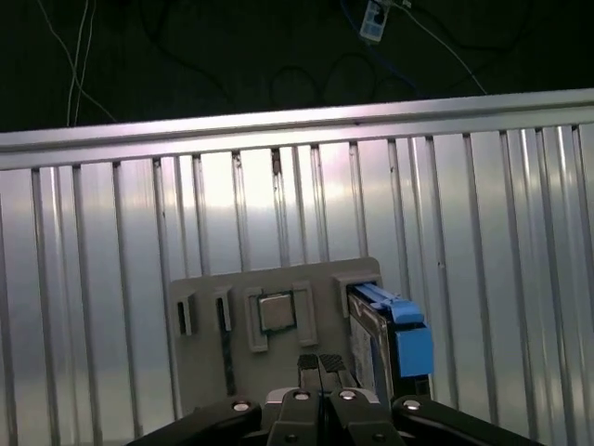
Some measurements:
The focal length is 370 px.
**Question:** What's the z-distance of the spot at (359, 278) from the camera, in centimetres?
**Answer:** Roughly 33.5 cm from the viewpoint.

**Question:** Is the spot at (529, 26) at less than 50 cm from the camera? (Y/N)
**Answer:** N

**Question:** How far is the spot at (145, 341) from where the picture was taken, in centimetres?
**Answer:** The camera is 36.1 cm from the spot at (145, 341).

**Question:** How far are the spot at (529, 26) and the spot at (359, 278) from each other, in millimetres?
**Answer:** 1382 mm or so.

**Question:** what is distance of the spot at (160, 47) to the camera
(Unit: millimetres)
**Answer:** Roughly 1186 mm.

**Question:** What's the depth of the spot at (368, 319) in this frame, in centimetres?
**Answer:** 25.8 cm.

